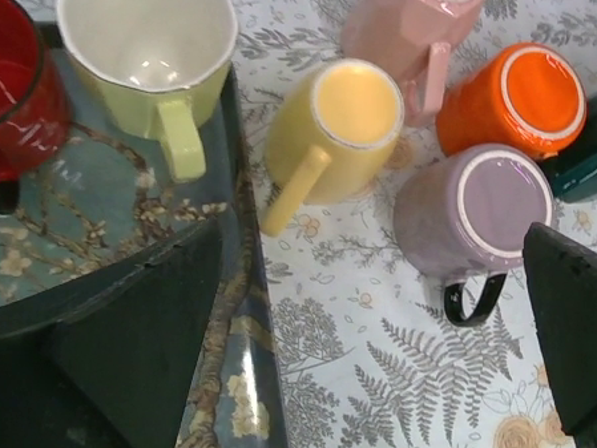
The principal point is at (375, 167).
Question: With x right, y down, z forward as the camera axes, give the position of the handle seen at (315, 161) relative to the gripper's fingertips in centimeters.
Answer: (-3.2, -2.2, 14.5)

